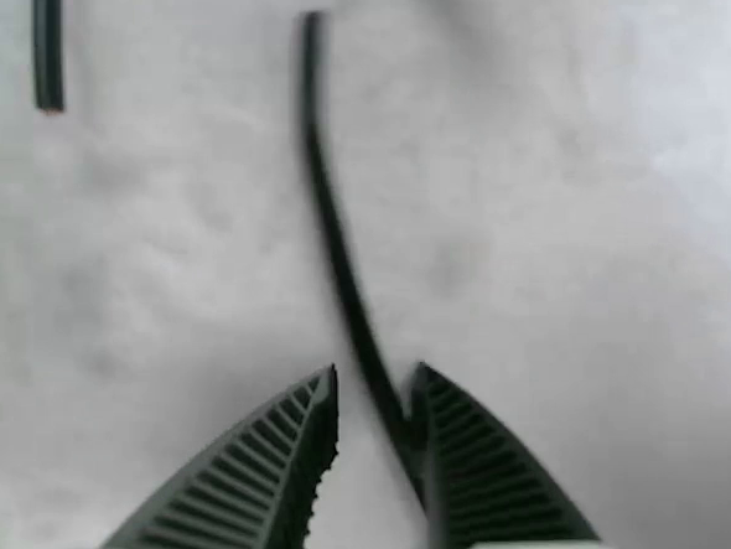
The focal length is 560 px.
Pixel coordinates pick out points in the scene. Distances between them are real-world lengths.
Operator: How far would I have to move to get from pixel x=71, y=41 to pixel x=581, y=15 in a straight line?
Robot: 9.1 cm
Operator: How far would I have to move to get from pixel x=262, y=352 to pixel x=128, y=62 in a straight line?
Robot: 6.3 cm
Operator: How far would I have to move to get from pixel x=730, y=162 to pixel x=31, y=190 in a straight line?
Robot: 13.6 cm
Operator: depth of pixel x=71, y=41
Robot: 10.2 cm
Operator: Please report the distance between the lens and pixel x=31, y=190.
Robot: 11.1 cm
